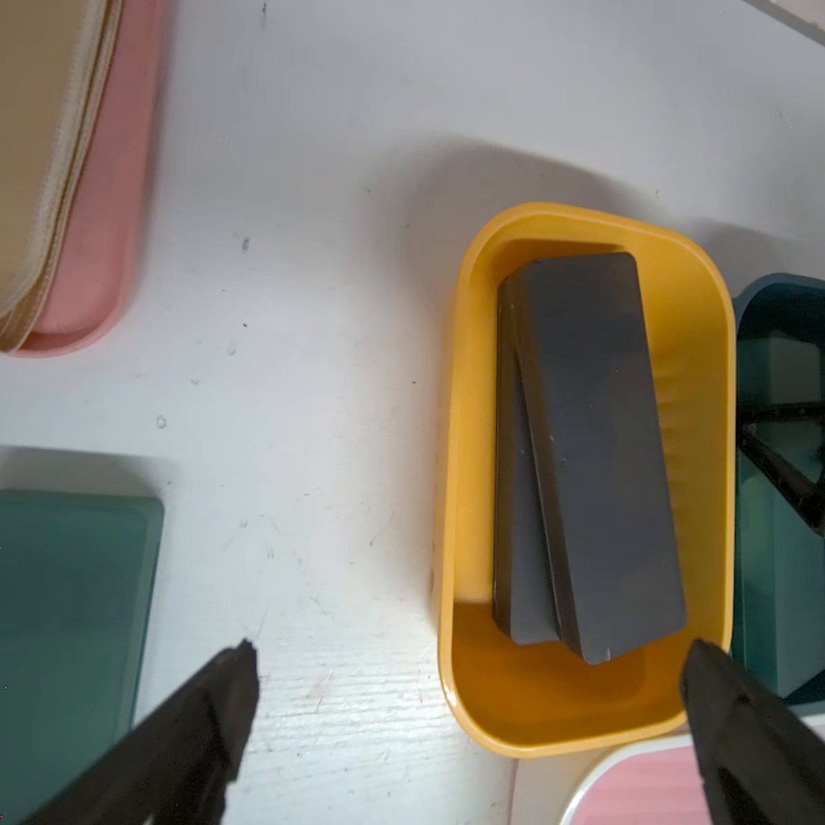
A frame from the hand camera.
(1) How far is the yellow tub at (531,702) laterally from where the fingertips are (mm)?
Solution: Probably 31 mm to the right.
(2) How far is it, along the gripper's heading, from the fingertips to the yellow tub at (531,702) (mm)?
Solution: Still 82 mm.
